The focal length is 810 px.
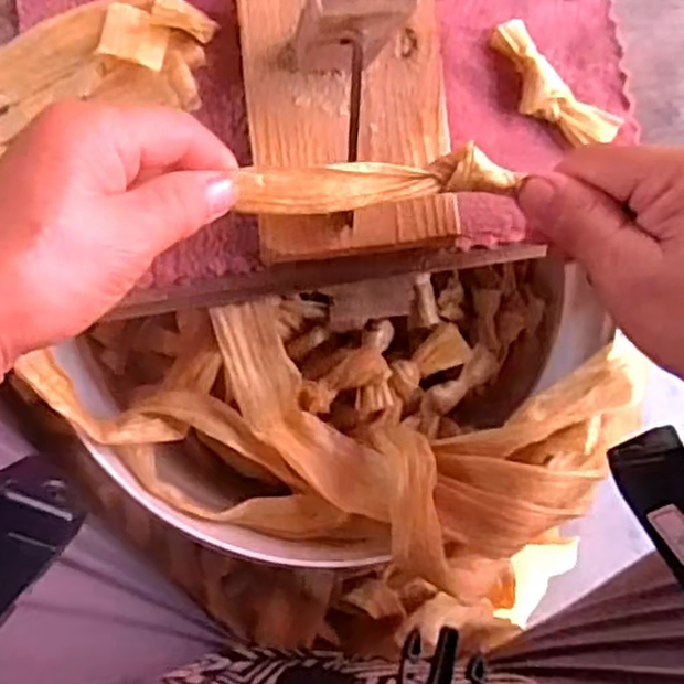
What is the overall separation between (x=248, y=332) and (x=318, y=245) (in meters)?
0.061

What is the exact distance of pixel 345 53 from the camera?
1.185 feet

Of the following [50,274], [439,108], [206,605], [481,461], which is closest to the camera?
[50,274]

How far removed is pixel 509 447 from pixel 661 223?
153mm

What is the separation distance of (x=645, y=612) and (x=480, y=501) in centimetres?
10.0

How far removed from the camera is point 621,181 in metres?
0.297

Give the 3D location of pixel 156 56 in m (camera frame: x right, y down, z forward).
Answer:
(-0.083, -0.128, 0.353)

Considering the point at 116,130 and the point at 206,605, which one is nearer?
the point at 116,130

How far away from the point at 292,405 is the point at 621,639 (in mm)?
200

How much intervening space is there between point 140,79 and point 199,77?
27 millimetres

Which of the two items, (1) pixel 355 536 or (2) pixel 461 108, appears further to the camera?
(1) pixel 355 536

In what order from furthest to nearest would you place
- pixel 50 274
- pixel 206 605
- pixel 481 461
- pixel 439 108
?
pixel 206 605 > pixel 481 461 > pixel 439 108 > pixel 50 274

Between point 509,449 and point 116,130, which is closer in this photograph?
point 116,130

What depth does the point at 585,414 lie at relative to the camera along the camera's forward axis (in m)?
0.402

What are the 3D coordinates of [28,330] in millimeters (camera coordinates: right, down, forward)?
(-97, -4, 245)

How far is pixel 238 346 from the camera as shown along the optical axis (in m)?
0.394

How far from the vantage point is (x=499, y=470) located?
40.2cm

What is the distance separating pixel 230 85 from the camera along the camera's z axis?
1.219 ft

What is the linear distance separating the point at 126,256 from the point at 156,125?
5.1cm

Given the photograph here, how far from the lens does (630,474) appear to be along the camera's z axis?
12.87 inches

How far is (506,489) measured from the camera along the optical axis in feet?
1.306

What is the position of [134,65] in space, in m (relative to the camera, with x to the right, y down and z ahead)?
(-0.093, -0.123, 0.351)

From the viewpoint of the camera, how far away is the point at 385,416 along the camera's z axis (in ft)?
1.538
